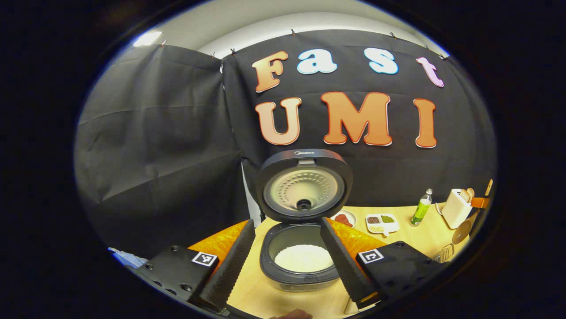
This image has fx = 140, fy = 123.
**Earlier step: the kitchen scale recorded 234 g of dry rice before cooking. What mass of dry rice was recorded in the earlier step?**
234 g

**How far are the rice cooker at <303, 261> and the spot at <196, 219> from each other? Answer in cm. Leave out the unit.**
69.3

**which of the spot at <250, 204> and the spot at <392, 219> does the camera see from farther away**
spot at <250, 204>

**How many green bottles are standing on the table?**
There is one green bottle on the table.

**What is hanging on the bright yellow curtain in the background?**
The curtain is black; letters hang on it.

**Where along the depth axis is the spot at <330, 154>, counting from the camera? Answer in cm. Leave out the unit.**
26.9

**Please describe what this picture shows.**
A fisheye view shows a gripper in front of an open rice cooker on a light wooden table, with a bottle and other items to the right and large decorative letters on a dark curtain behind.

